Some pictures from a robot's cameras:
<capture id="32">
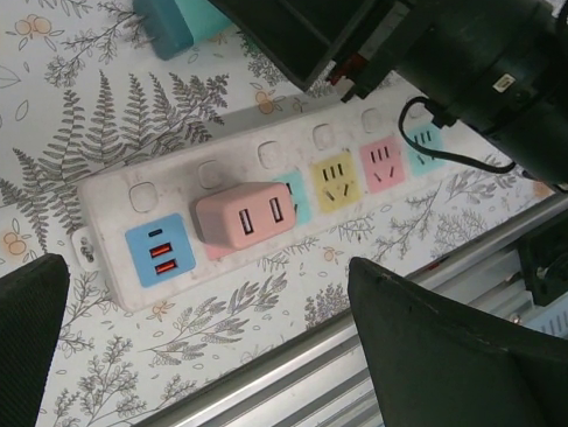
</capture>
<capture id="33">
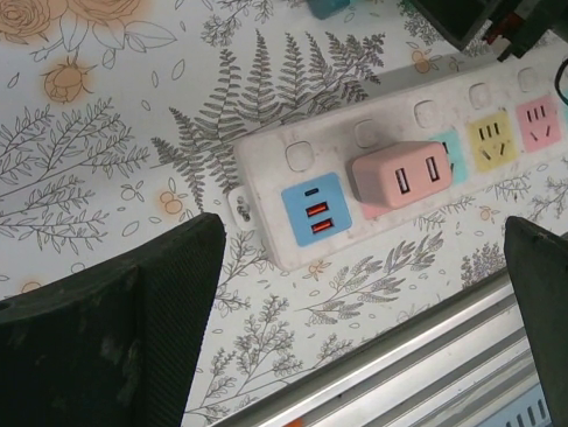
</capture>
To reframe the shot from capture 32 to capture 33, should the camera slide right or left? Left
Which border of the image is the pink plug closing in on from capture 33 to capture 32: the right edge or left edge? Left edge
